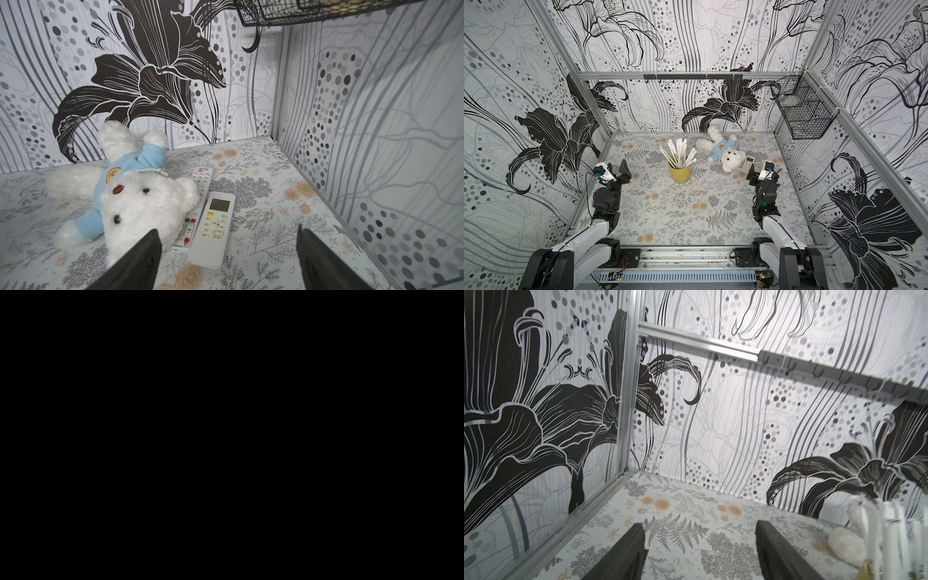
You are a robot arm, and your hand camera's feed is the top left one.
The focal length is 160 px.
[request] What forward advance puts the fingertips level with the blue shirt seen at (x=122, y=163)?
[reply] 18.3 cm
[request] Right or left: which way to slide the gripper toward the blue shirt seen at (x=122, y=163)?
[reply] left
